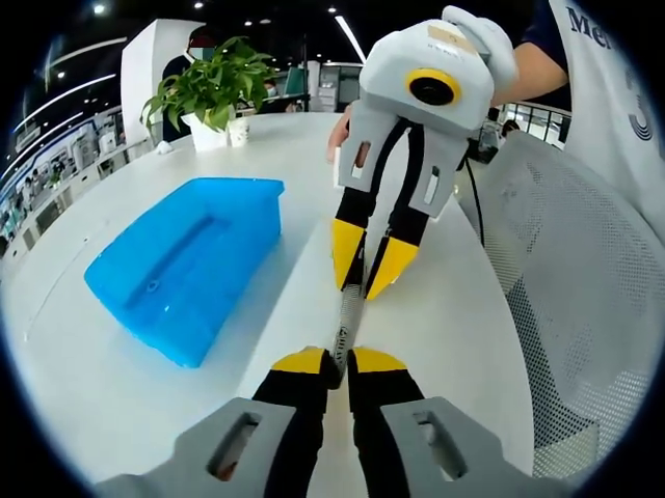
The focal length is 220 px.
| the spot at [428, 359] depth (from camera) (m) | 0.120 |
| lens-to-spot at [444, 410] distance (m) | 0.048 |
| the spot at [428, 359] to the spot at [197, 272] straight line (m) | 0.148 |
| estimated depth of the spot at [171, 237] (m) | 0.179 |
